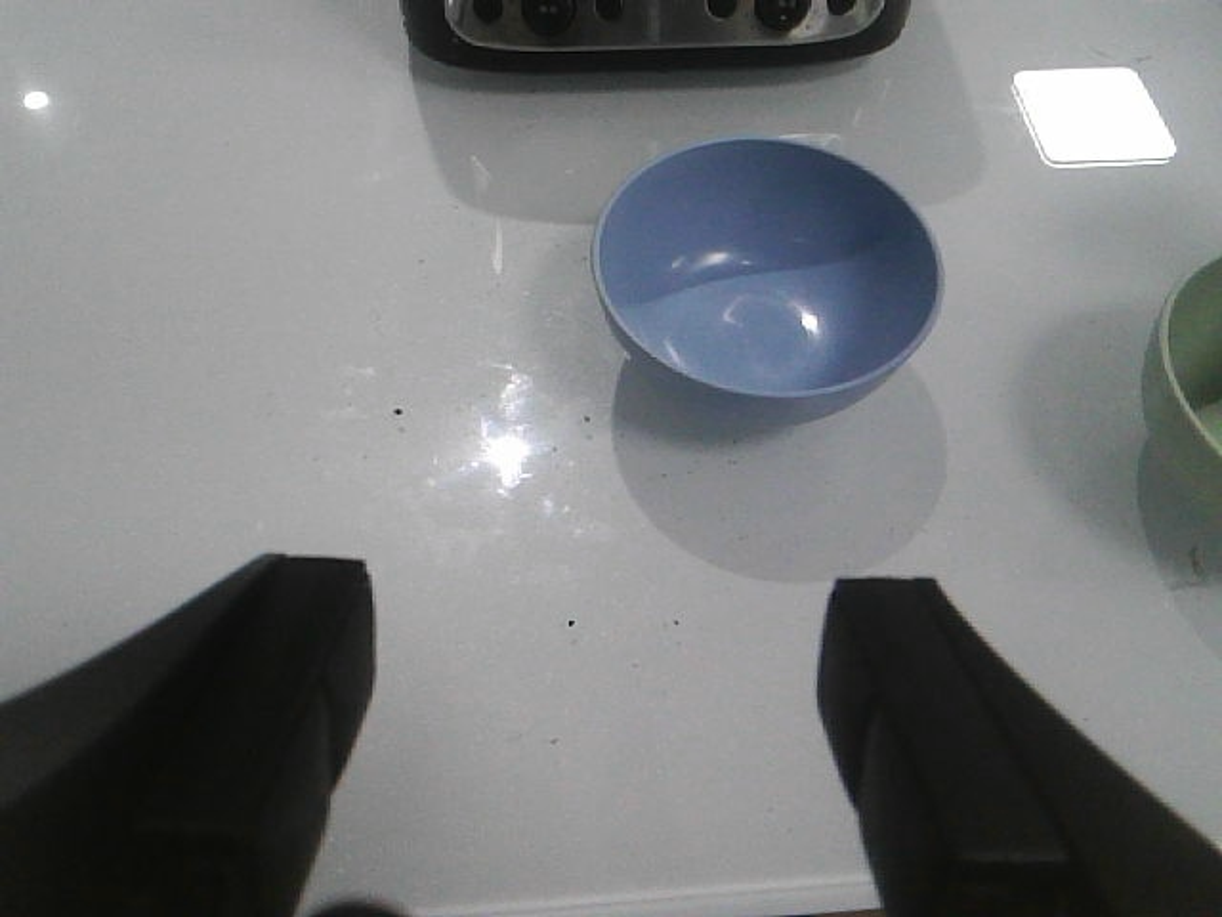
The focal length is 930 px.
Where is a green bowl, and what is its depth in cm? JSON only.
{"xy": [1169, 390], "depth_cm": 32.6}
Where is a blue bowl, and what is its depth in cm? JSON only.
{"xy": [760, 266], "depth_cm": 42.5}
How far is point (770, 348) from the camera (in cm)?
40.8
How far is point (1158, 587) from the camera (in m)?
0.35
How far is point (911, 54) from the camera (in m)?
0.53
